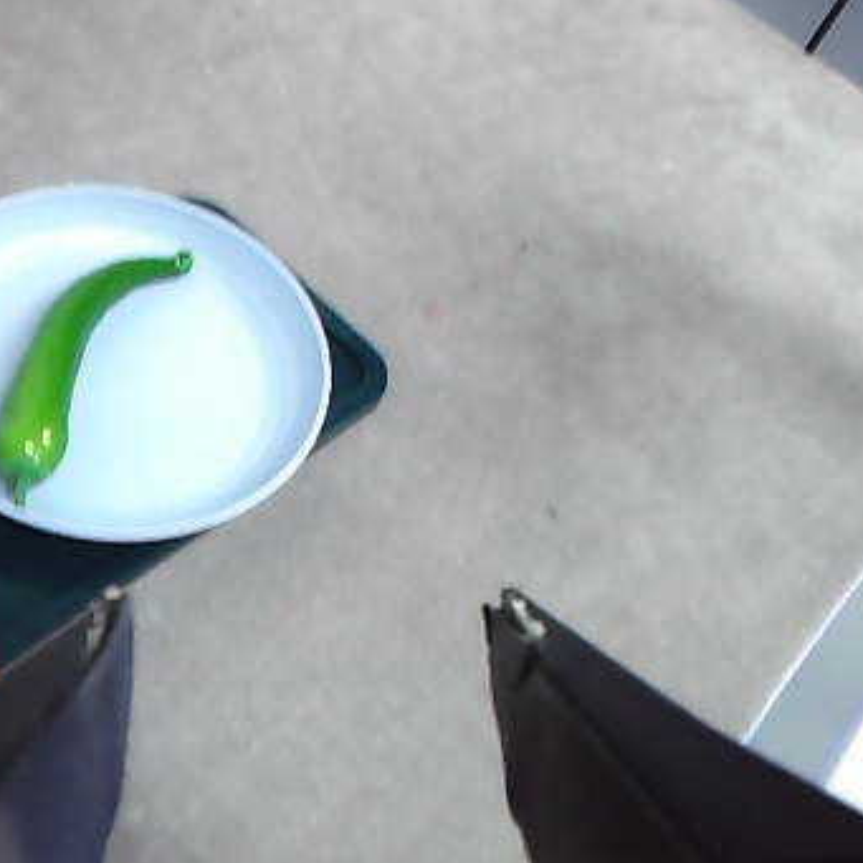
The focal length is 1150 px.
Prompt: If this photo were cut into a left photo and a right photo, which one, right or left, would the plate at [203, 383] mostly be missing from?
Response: right

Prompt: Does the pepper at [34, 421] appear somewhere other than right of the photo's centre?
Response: yes

